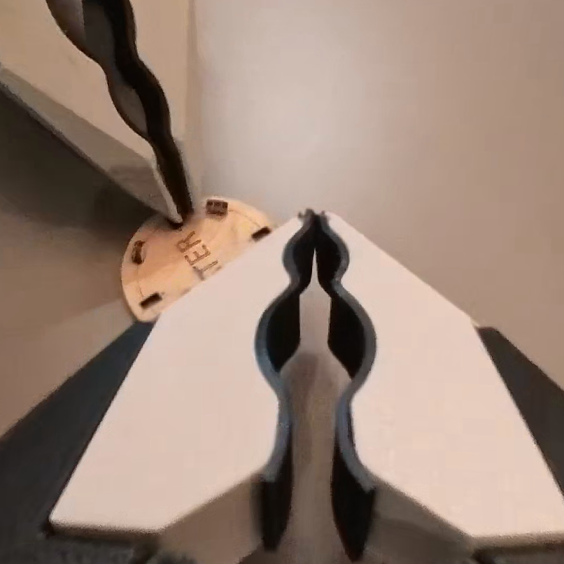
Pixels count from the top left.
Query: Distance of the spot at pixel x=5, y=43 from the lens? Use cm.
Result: The depth is 14.3 centimeters.
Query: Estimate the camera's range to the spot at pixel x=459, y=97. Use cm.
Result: I'd estimate 21.5 centimeters.
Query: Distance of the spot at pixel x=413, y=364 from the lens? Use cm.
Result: It's about 8.6 centimeters away.
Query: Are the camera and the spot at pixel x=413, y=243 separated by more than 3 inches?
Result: Yes
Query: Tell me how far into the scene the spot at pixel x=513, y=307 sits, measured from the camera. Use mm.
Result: About 178 millimeters.
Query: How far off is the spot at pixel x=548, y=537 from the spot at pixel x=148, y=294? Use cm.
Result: I'd say 13.7 centimeters.
